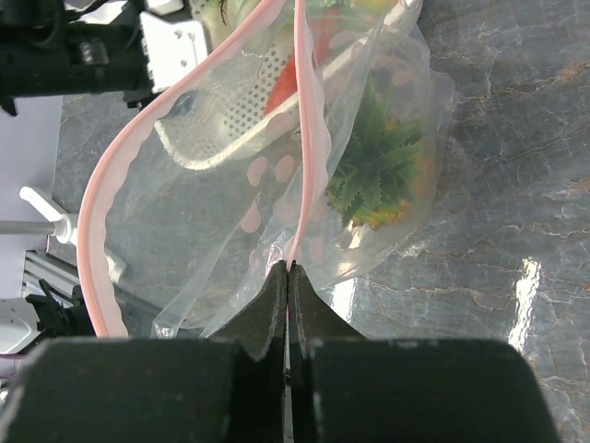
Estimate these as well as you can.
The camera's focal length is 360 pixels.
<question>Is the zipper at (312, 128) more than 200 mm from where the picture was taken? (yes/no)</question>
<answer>No.</answer>
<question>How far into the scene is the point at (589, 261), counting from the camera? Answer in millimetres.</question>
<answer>307</answer>
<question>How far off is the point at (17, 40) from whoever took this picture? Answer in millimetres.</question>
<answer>260</answer>
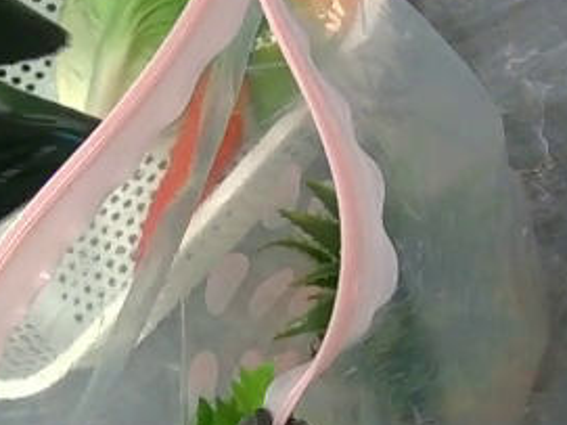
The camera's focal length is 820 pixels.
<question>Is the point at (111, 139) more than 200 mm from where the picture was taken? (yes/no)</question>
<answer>No.</answer>
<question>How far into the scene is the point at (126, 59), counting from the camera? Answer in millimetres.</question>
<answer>466</answer>
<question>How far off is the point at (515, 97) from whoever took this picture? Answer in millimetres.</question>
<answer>448</answer>
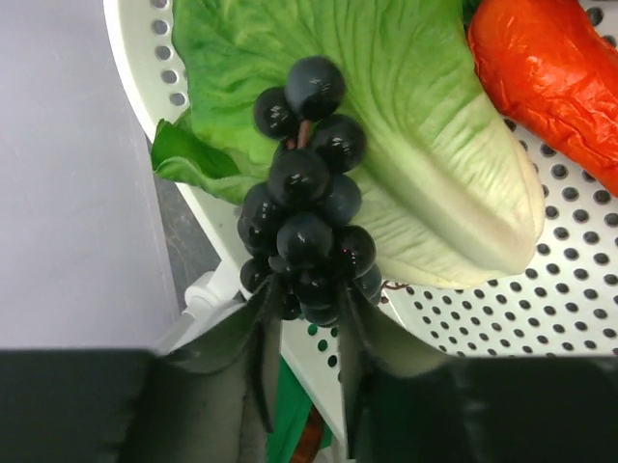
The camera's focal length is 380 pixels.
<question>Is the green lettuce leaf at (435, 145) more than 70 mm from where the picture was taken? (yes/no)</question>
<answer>Yes.</answer>
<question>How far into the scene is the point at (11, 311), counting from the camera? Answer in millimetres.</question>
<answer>325</answer>
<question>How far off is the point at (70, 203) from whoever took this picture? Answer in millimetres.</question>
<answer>336</answer>
